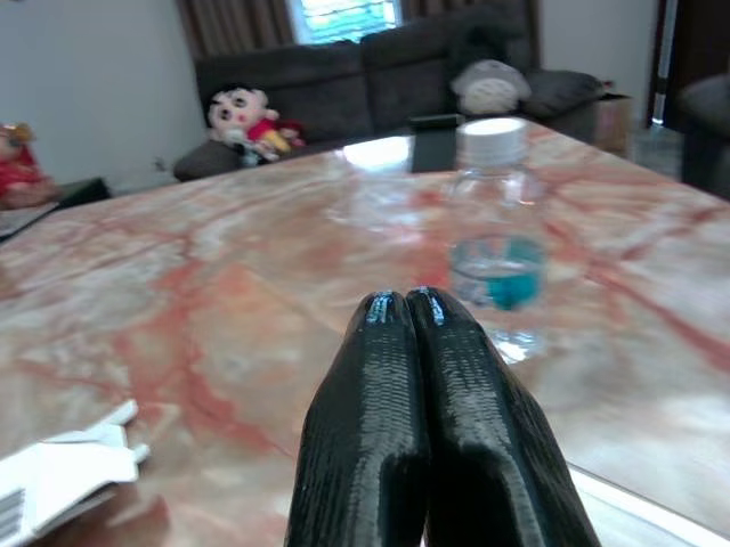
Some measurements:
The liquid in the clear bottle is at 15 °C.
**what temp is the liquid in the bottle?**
15 °C

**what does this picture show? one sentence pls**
It's a gripper's view across a marbled tabletop in a living room, with a sofa in the background.

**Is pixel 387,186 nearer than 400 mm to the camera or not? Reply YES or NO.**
NO

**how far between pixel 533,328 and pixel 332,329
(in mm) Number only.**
141

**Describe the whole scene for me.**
A black two-fingered gripper is over a glossy marble-patterned table in red, cream and grey tones, with a clear white-capped container on it. Behind the table is a dark sofa with plush toys on it, below a curtained window. A white crumpled or folded item sits at the lower left.

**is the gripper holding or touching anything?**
Nothing visible, fingers look closed

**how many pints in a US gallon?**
8 pints

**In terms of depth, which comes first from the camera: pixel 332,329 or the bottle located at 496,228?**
bottle located at 496,228

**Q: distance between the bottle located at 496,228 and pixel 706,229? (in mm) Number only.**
245

